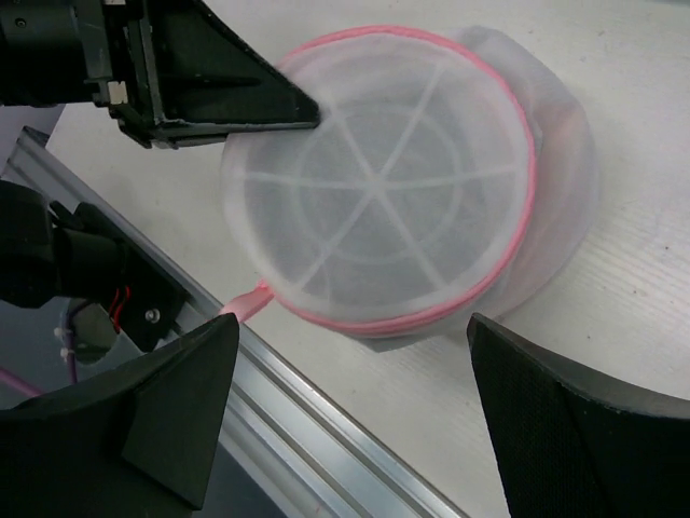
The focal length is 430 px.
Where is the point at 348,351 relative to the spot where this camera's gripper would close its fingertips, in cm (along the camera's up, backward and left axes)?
(-4.5, -16.4, 0.2)

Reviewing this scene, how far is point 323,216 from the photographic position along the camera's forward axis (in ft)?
0.724

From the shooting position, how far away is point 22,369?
48.7 centimetres

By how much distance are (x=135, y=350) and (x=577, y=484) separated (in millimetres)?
415

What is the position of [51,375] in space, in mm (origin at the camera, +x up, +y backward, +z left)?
(-120, -461, 333)

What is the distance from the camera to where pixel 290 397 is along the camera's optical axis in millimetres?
327

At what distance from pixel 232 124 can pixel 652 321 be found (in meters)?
0.252

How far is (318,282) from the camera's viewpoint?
213mm

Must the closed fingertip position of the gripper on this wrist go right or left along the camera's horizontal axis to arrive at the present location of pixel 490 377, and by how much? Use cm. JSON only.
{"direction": "right", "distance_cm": 4.2}

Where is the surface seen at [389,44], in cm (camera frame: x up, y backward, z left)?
(11.5, -21.9, -1.9)

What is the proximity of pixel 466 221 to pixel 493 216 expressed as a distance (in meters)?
0.012

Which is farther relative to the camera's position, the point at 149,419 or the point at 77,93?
the point at 77,93

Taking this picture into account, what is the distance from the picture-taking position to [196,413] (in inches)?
4.41

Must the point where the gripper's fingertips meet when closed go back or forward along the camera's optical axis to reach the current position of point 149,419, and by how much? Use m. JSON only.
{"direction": "back", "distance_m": 0.062}

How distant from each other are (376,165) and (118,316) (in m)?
0.322

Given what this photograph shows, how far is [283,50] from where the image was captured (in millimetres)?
389

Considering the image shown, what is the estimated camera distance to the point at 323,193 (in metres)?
0.223

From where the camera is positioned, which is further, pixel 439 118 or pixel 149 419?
pixel 439 118

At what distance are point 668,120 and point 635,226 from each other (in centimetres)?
6.6

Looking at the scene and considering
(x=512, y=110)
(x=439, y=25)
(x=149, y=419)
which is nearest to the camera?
(x=149, y=419)

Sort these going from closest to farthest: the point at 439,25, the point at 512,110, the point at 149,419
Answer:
the point at 149,419 < the point at 512,110 < the point at 439,25

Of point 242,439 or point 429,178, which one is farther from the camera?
point 242,439

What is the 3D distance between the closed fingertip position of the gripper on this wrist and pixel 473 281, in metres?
0.072

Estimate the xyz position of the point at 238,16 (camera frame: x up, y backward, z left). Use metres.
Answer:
(0.251, -0.423, 0.116)

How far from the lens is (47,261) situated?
33.0 cm

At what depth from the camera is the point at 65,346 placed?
447mm

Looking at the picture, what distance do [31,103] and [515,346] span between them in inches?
9.60
